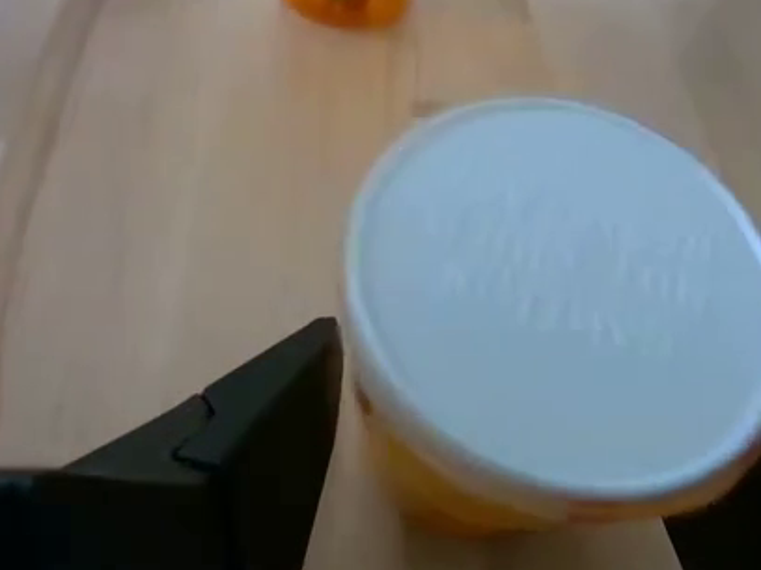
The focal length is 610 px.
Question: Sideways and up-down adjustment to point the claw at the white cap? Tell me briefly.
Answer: 4 millimeters to the right and 28 millimeters up, roughly.

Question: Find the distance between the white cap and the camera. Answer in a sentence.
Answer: It's about 63 millimeters away.

